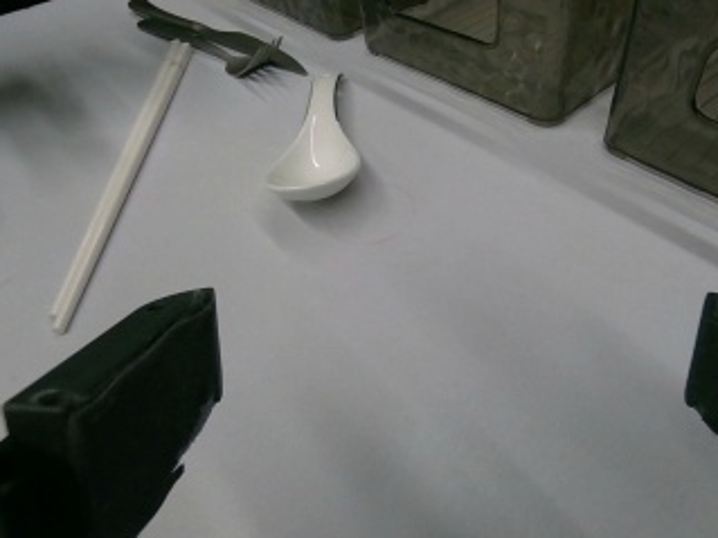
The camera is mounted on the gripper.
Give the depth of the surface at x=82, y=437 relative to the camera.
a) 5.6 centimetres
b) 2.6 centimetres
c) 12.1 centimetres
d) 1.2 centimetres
a) 5.6 centimetres

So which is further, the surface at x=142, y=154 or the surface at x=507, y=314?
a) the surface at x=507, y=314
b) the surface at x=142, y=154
b) the surface at x=142, y=154

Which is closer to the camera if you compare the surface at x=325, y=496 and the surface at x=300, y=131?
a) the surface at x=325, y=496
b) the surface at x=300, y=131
a) the surface at x=325, y=496

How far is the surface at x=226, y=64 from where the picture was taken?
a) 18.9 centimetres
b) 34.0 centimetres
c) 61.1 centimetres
b) 34.0 centimetres

